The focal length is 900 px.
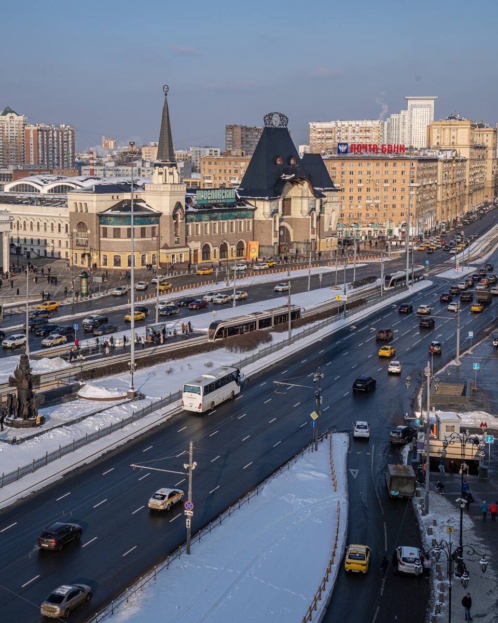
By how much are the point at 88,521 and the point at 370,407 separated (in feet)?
86.9

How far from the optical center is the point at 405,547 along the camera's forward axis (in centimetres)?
3791

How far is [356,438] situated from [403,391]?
1285 cm

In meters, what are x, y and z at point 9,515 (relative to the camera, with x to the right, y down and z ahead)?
(-11.33, 9.62, 42.56)

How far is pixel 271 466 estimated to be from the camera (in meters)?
50.0

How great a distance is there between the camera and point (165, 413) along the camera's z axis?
196ft

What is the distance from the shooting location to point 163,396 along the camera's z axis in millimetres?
63906

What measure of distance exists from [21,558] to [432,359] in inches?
1796

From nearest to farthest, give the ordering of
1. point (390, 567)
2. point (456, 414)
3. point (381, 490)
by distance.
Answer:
point (390, 567) → point (381, 490) → point (456, 414)

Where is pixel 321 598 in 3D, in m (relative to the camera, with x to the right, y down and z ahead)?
(2.76, 10.95, 34.38)

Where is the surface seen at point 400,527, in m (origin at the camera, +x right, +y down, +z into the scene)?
(7.08, 10.09, 42.19)

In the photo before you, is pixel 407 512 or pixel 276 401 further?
pixel 276 401

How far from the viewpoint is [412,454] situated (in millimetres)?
52812

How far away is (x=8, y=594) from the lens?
34750mm

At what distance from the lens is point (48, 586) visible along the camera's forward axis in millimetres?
35406

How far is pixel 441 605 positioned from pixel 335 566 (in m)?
4.74

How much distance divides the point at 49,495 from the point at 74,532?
19.5 ft

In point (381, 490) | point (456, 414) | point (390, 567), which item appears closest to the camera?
point (390, 567)

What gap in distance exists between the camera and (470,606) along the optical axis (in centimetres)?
3409

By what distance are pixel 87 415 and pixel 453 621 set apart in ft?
99.6

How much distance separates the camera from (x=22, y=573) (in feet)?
120

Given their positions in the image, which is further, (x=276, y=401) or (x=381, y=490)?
(x=276, y=401)

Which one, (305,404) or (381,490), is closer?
(381,490)
